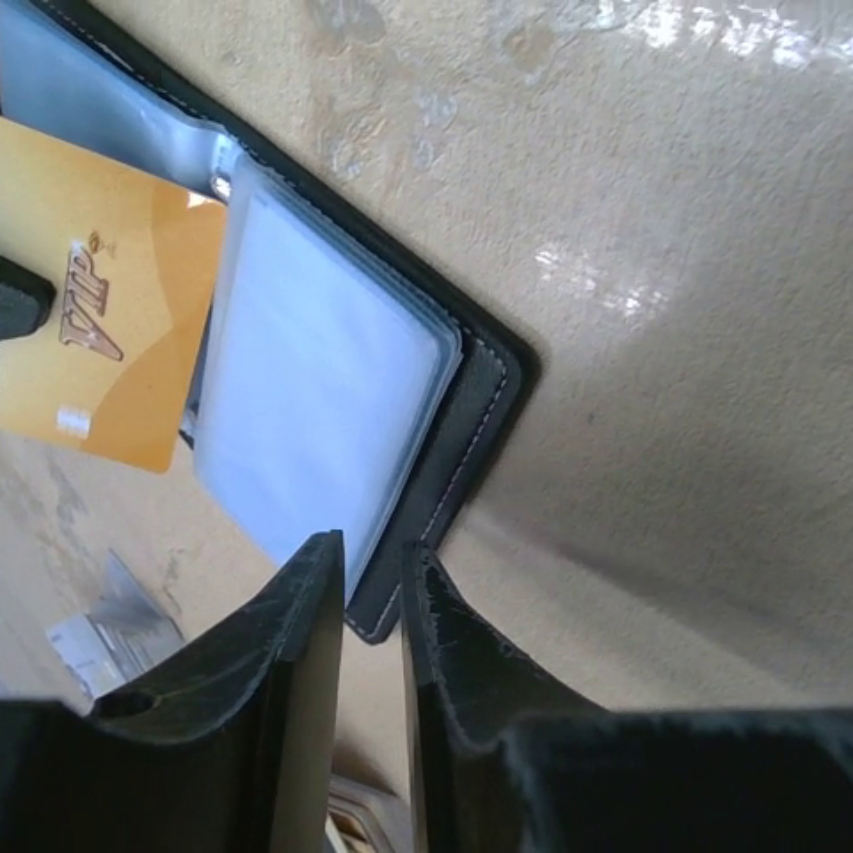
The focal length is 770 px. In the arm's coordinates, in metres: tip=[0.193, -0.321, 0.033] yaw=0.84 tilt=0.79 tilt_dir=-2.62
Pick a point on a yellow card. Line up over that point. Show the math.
Yellow card: pixel (82, 386)
Going straight down, the gripper lands at: (424, 519)
Gap right in the picture ≈ -0.098 m
Gap up in the picture ≈ 0.001 m
Picture right, in the arm's axes = (cos(yaw), sin(yaw)) = (cos(0.84), sin(0.84)) = (0.667, 0.745)
Picture up, in the arm's axes = (-sin(yaw), cos(yaw)) = (-0.745, 0.667)
Move = gap right × picture right + gap up × picture up = -0.098 × (0.667, 0.745) + 0.001 × (-0.745, 0.667) = (-0.066, -0.072) m
Target = tip + move = (0.193, -0.321) + (-0.066, -0.072) = (0.127, -0.393) m
Distance to move = √((-0.066)² + (-0.072)²) = 0.098 m
Already lined up (within 0.02 m)? 0.098 ≥ 0.02, so no
